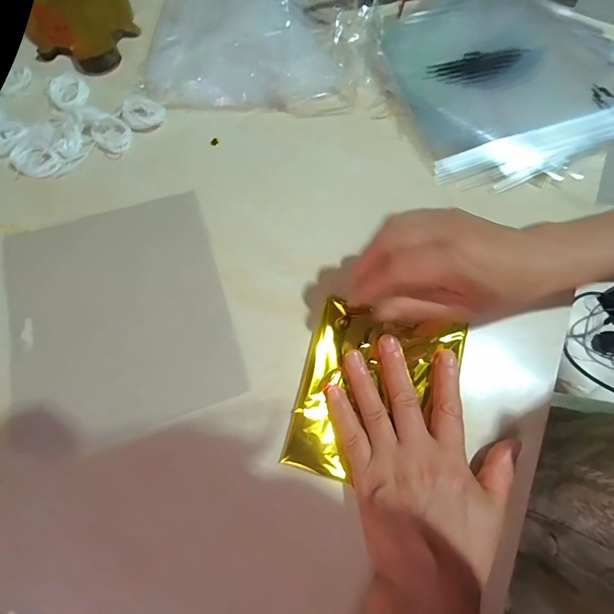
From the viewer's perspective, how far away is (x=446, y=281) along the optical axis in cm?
21.3

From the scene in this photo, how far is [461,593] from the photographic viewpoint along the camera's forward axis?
18.9 centimetres

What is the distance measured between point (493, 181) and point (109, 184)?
364mm

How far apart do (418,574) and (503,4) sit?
1.866ft

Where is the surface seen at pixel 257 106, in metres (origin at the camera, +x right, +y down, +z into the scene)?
(-0.052, -0.209, 0.357)

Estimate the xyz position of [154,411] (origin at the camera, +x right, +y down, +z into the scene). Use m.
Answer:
(-0.114, 0.078, 0.257)

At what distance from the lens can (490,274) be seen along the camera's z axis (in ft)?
0.687

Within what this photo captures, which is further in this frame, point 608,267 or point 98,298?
point 98,298

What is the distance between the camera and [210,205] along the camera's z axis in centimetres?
31.5

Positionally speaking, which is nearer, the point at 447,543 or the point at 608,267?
the point at 447,543

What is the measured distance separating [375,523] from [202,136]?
1.189ft

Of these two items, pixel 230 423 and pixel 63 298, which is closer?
pixel 230 423

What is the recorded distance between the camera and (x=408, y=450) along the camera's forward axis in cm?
23.3

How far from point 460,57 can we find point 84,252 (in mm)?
433

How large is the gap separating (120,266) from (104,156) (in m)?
0.116

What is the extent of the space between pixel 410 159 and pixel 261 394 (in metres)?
0.271

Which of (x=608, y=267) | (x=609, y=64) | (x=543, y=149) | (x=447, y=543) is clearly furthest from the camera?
(x=609, y=64)

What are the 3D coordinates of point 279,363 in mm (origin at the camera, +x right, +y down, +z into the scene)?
(-22, 45, 272)

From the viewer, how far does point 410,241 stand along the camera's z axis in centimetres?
21.8

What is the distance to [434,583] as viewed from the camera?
188 millimetres

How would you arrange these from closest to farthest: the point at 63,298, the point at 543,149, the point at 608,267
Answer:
the point at 608,267 < the point at 63,298 < the point at 543,149

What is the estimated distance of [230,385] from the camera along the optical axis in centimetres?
26.5

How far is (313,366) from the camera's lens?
0.270m
